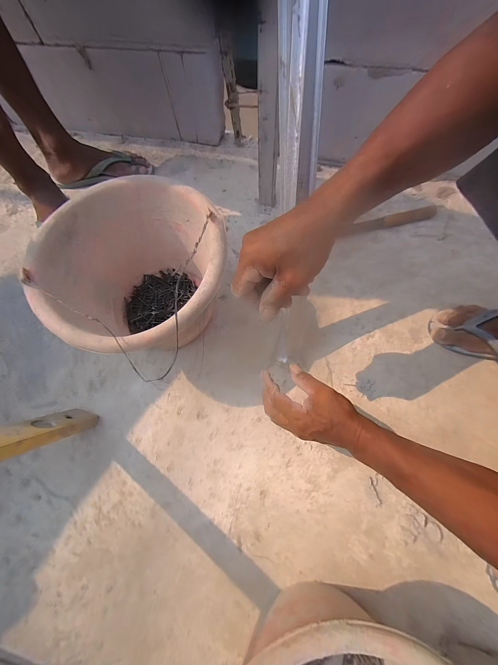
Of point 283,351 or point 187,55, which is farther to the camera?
point 187,55

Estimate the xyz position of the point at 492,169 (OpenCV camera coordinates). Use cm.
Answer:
(26.0, -17.3, 27.0)

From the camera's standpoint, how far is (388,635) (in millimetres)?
206

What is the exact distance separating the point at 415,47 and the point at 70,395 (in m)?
0.930

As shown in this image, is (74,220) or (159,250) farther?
(159,250)

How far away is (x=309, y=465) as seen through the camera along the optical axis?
42.0 centimetres

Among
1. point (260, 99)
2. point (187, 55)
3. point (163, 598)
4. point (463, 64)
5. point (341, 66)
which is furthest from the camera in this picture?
point (187, 55)

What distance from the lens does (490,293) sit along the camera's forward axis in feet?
1.715

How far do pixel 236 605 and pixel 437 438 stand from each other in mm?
396

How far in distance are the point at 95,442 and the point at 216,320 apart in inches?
12.08

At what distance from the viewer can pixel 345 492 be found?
40.2 centimetres

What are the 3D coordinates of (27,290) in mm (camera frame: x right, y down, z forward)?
(-291, -55, 336)

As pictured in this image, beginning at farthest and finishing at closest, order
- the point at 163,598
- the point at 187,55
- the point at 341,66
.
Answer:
the point at 187,55 > the point at 341,66 > the point at 163,598

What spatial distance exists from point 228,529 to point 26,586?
0.989 ft

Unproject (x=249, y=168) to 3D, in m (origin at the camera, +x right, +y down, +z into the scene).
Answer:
(0.001, -0.459, 0.713)

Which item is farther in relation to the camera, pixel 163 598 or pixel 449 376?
pixel 449 376

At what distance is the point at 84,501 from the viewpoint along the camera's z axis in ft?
1.368

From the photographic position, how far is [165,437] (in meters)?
0.447

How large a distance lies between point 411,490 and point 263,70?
62.0 cm

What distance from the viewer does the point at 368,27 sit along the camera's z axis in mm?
469

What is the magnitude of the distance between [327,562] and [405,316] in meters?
0.437

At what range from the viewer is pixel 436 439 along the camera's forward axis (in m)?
0.427

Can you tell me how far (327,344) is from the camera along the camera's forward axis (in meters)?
0.496
